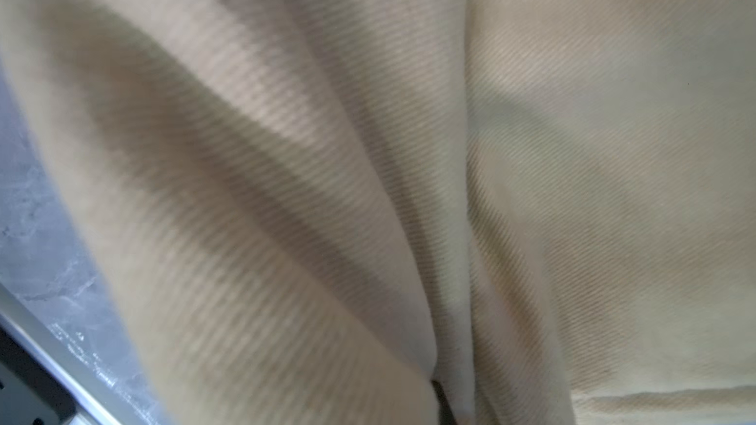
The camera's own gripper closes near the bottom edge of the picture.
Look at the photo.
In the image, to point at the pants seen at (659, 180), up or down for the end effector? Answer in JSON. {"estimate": "up"}
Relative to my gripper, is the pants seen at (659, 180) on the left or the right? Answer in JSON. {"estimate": "right"}
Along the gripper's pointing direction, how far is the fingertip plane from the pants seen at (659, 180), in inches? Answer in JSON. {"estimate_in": 1.3}
